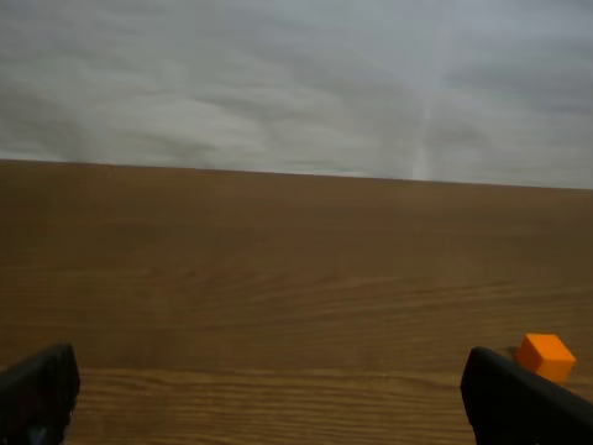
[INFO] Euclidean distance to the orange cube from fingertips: 304 mm
